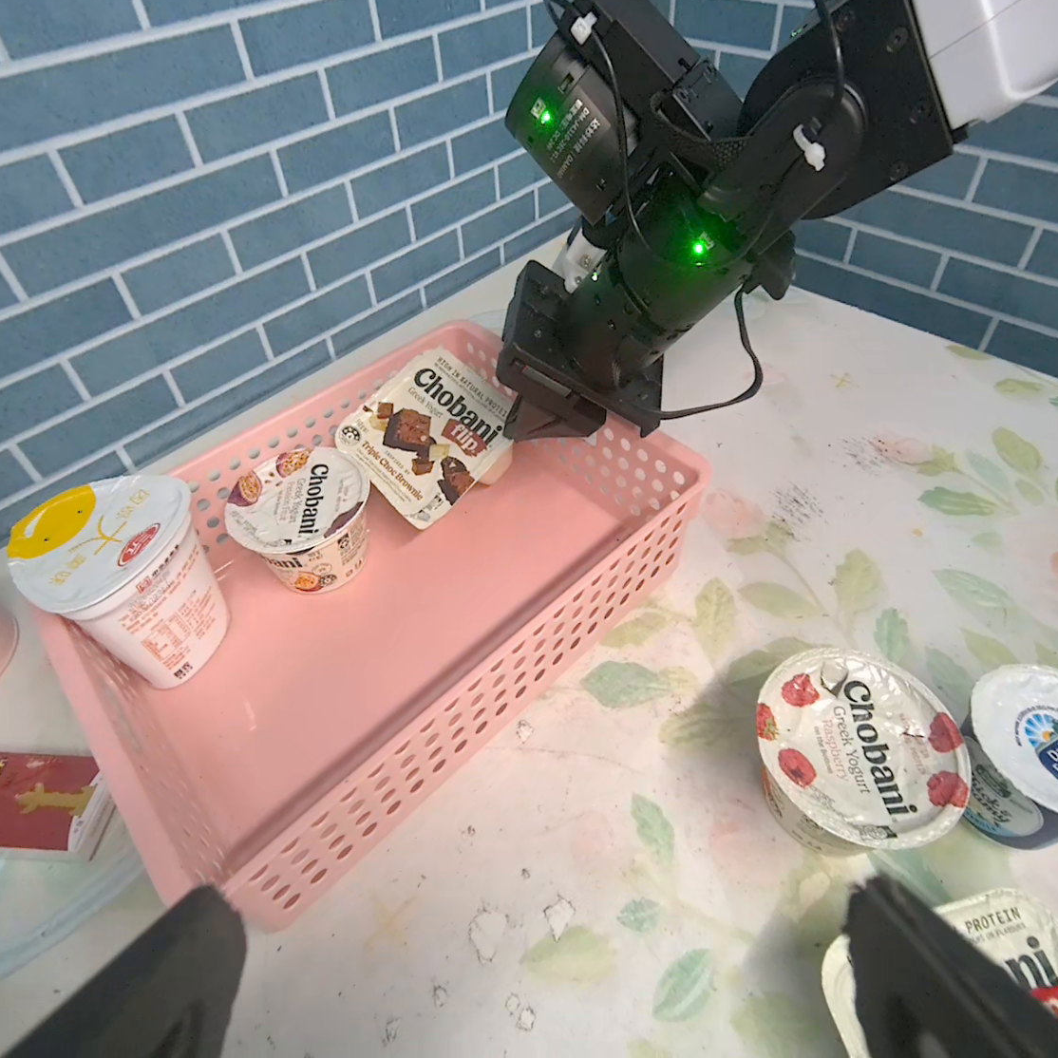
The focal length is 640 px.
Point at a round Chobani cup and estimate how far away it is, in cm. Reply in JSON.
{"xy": [868, 770], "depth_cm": 30.3}
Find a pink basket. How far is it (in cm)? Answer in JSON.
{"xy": [267, 766], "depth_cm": 36.3}
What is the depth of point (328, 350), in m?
0.65
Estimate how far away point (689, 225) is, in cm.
26.9
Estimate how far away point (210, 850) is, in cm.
31.0
